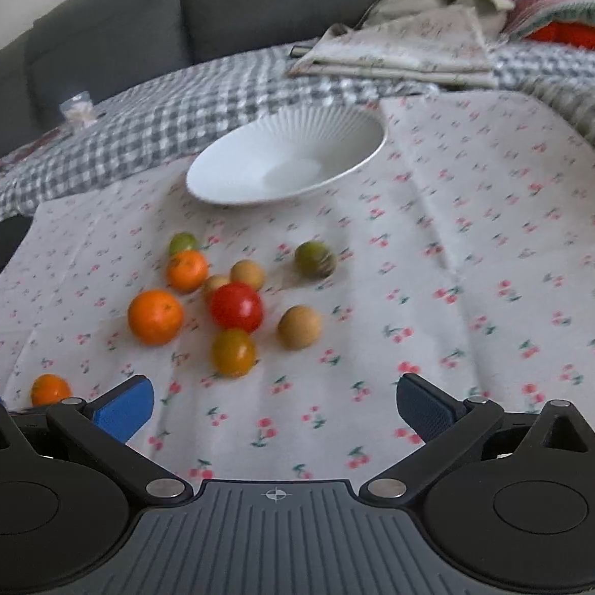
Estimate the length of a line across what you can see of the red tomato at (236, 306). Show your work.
Actual size ~ 3.6 cm
Opposite edges: (210, 302), (262, 310)
Apparent size = sqrt((262 - 210)**2 + (310 - 302)**2) = 53 px
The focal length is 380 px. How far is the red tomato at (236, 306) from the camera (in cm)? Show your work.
Depth = focal length * actual size / apparent size = 380 * 3.6 / 53 = 25.8 cm
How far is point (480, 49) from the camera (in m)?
0.420
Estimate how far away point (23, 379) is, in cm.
29.6
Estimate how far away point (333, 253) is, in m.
0.271
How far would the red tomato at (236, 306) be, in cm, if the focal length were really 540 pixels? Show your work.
Depth = focal length * actual size / apparent size = 540 * 3.6 / 53 = 36.7 cm
